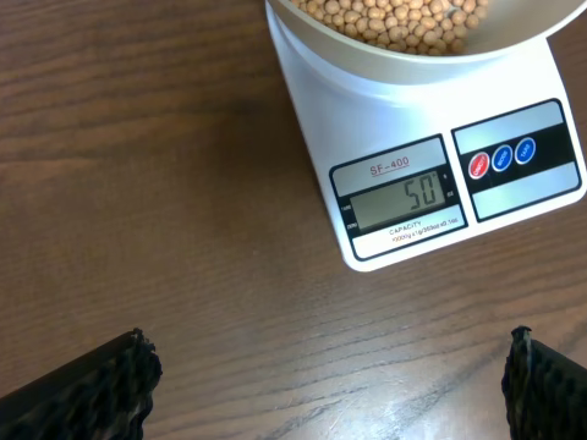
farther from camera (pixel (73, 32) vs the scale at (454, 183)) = Pixel (73, 32)
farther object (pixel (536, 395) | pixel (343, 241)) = Pixel (343, 241)
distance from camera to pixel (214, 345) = 23.7 cm
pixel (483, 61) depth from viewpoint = 14.0 cm
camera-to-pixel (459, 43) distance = 19.6 cm
